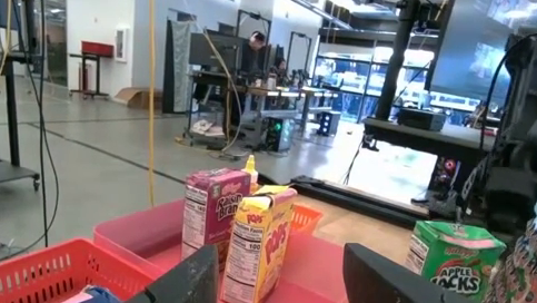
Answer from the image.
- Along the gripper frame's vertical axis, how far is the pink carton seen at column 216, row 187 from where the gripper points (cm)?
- Move the gripper 7.4 cm down.
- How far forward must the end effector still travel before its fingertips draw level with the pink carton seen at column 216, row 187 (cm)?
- About 27.7 cm.
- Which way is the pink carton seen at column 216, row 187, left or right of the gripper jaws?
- Left, judging by the image.
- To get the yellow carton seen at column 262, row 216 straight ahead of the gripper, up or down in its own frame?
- It's down.
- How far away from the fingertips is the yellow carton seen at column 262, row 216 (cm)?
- 22.7 cm from the fingertips.
